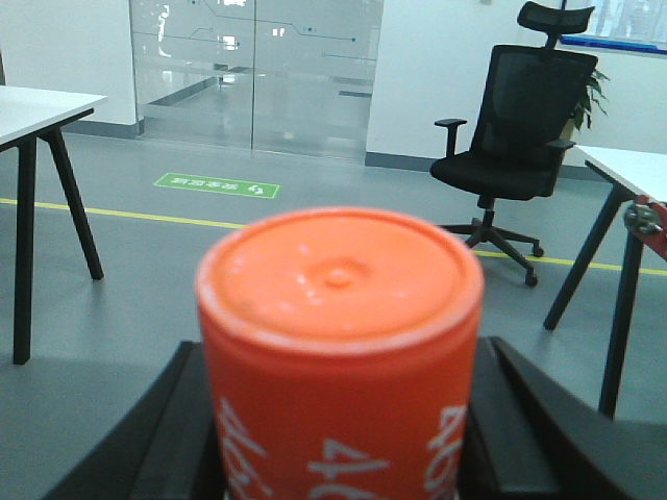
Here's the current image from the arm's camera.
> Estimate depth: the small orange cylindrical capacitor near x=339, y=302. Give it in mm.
77 mm
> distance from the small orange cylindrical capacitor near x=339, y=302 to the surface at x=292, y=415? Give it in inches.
0.7 in
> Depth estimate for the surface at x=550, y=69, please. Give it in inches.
93.3 in
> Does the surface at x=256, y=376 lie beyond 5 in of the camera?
Nope
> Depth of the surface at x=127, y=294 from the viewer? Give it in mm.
2008 mm
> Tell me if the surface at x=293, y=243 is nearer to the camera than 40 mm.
Nope
